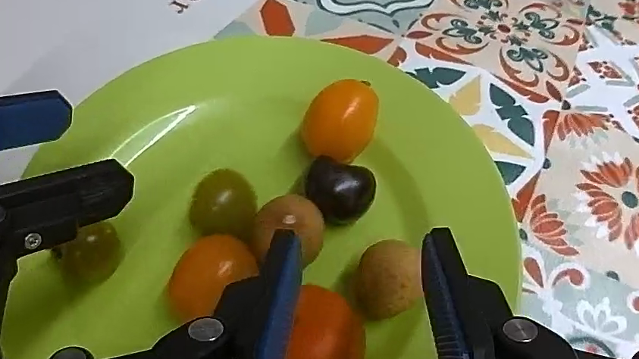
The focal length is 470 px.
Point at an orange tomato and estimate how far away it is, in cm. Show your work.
Position in the image: (340, 119)
Edges: (305, 113), (376, 126)
Apparent size = sqrt((376 - 305)^2 + (126 - 113)^2) = 72 px
True size ≈ 3.0 cm
Depth = focal length * true size / apparent size = 470 * 3.0 / 72 = 19.6 cm
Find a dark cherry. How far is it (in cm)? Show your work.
Position in the image: (340, 189)
Edges: (303, 185), (372, 202)
Apparent size = sqrt((372 - 303)^2 + (202 - 185)^2) = 71 px
True size ≈ 2.8 cm
Depth = focal length * true size / apparent size = 470 * 2.8 / 71 = 18.5 cm
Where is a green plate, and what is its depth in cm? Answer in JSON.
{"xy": [143, 125], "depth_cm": 21.0}
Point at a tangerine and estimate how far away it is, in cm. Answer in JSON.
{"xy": [323, 341], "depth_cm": 12.8}
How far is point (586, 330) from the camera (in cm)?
16.3
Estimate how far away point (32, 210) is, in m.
0.095
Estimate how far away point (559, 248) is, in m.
0.189
